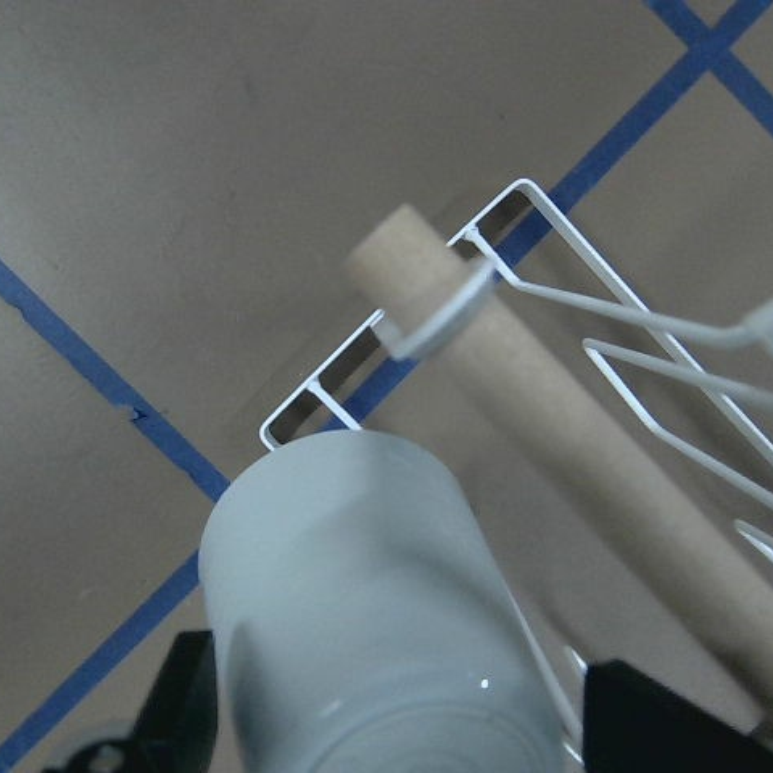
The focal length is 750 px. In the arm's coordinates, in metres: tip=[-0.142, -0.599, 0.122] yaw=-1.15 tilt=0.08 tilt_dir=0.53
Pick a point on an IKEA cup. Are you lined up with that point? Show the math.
IKEA cup: at (355, 564)
Where the gripper would land: (398, 656)
Gap right in the image ~ -0.008 m
Gap up in the image ~ 0.023 m
Image right, in the arm's axes = (cos(yaw), sin(yaw)) = (cos(-1.15), sin(-1.15)) = (0.408, -0.913)
Image up, in the arm's axes = (-sin(yaw), cos(yaw)) = (0.913, 0.408)
Move = gap right * image right + gap up * image up = -0.008 * (0.408, -0.913) + 0.023 * (0.913, 0.408) = (0.018, 0.017) m
Target = tip + move = (-0.142, -0.599) + (0.018, 0.017) = (-0.124, -0.582) m
Length of the move = sqrt(0.018**2 + 0.017**2) = 0.025 m
Lined up (within 0.02 m)? 0.025 >= 0.02, so no
